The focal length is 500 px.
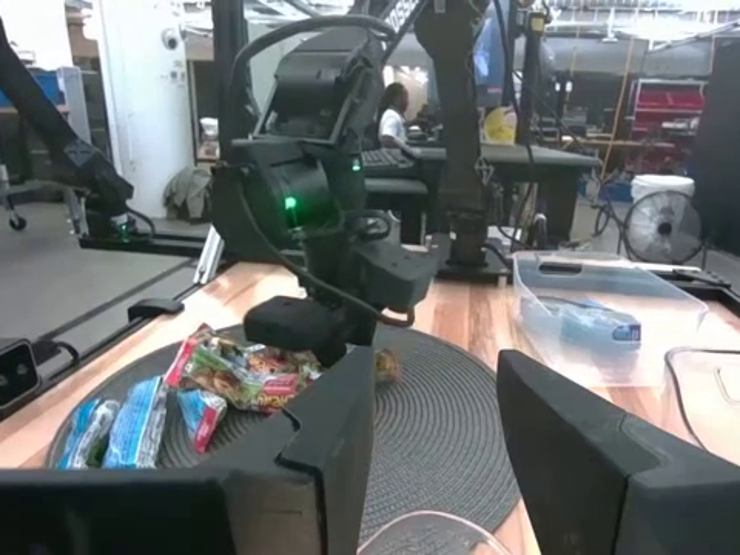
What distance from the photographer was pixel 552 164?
4.538 feet

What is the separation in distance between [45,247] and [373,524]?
3789mm

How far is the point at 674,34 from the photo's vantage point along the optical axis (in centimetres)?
340.8

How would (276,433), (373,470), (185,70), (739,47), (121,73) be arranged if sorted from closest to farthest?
(276,433), (373,470), (739,47), (121,73), (185,70)

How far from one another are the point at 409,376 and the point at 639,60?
12.954 feet

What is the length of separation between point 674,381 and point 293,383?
362 millimetres

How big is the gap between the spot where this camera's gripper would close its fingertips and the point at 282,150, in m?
0.261

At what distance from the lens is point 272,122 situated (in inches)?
15.15

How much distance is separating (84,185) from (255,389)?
0.597 meters

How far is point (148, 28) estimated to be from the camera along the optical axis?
4.026 m

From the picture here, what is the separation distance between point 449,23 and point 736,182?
3897 mm

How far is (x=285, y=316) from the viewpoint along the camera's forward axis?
0.379 m

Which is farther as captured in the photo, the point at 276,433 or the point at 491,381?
the point at 491,381

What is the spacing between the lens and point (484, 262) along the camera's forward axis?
0.777 m

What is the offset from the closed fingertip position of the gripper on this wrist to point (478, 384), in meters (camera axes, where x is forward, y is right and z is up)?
(0.360, 0.088, -0.082)

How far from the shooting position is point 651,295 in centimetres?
58.5

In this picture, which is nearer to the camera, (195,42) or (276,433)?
(276,433)

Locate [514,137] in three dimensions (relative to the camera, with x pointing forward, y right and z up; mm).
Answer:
(1515, 442, 428)

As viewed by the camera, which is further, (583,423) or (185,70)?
(185,70)

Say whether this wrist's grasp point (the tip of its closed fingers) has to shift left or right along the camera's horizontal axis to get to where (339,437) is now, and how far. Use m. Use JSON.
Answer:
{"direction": "left", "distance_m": 0.019}

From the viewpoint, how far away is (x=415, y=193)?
1.256 meters

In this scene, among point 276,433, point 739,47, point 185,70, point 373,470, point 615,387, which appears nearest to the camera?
point 276,433

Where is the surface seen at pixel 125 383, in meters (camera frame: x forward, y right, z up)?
(0.456, -0.219, -0.095)

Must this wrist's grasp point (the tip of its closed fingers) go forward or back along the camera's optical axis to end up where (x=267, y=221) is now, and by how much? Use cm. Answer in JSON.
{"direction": "forward", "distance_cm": 22.9}

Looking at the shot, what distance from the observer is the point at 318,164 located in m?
0.358

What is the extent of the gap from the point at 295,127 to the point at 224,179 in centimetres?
7.0

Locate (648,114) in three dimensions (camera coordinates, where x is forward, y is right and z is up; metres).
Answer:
(3.606, 2.064, 1.207)
